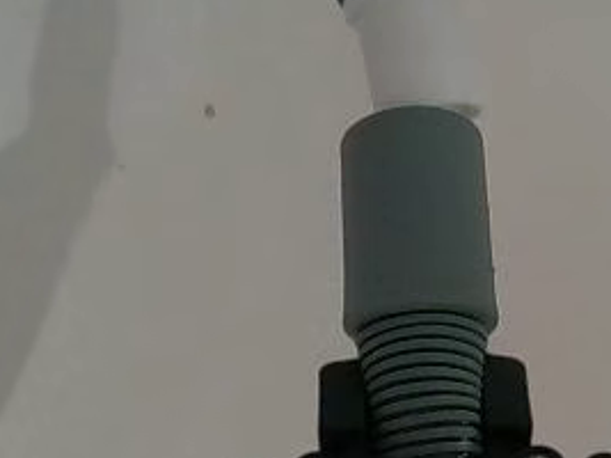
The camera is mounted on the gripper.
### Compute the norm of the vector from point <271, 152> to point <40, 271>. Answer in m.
around 0.113 m

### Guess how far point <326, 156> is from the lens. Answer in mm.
around 395 mm

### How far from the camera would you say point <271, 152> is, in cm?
around 37.0 cm

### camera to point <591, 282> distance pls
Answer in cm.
around 45.8 cm

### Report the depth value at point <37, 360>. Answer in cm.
around 29.3 cm

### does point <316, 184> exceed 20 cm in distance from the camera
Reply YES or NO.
YES

